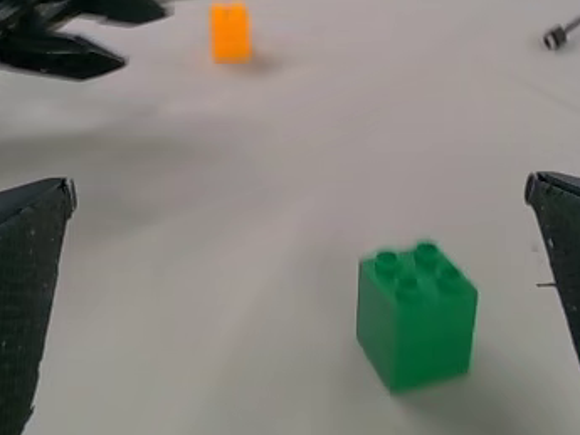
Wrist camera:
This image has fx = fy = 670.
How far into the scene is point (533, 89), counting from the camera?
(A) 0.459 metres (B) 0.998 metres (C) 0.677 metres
A
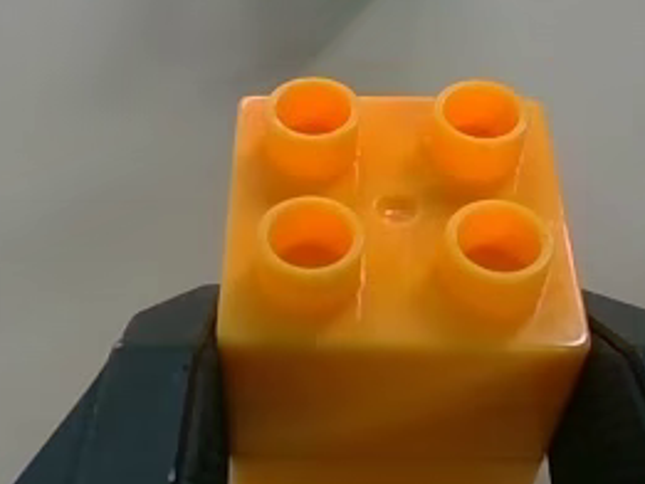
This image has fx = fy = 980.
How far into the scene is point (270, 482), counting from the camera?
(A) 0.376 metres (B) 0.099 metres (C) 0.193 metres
B
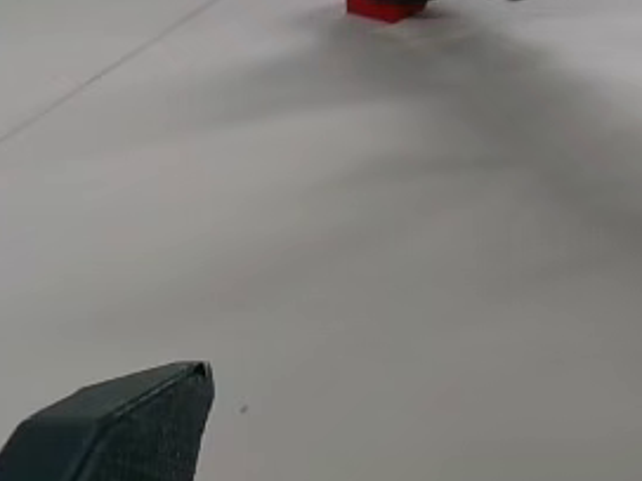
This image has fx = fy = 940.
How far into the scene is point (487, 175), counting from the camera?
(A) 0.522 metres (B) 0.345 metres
B
